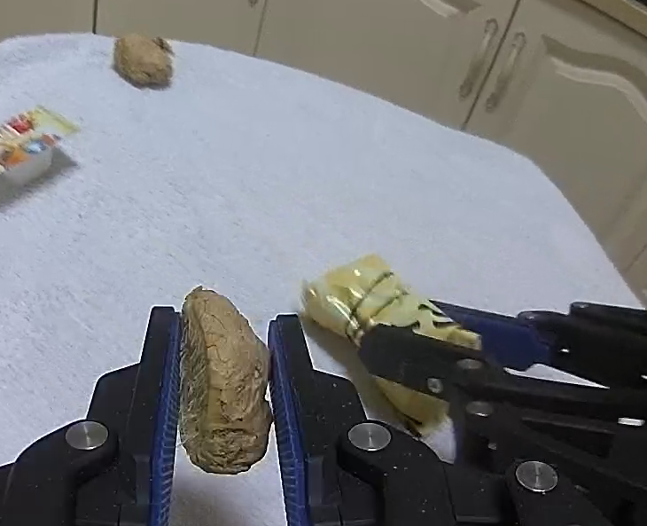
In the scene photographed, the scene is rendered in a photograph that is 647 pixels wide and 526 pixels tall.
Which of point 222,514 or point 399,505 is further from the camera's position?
point 222,514

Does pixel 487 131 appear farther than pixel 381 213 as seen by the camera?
Yes

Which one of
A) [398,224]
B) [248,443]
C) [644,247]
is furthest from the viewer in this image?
[644,247]

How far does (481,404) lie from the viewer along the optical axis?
0.13 m

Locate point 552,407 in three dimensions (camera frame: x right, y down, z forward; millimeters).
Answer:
(58, 37, 127)

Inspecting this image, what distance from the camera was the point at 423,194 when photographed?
274 millimetres

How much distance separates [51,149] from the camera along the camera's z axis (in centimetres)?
21.4

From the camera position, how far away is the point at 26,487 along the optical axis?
62 mm

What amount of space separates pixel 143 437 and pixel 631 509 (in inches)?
3.83

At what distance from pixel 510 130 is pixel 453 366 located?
72.7 cm

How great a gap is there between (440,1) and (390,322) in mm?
673

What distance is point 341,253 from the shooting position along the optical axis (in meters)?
0.23

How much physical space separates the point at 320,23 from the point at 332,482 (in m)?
0.83

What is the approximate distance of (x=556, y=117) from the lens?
0.75m

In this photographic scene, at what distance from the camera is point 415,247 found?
24.6cm

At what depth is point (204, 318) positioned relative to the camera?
0.12 m

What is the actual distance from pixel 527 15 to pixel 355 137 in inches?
21.13

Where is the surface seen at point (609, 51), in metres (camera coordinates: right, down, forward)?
(0.409, -0.267, 0.660)

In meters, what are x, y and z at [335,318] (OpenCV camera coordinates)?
(0.004, 0.019, 0.190)

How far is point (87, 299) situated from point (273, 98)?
168 millimetres

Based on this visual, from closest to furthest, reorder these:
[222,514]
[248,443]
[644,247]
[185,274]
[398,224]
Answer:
[248,443], [222,514], [185,274], [398,224], [644,247]

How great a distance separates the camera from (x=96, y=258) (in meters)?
0.19

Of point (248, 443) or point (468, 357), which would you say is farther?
point (468, 357)
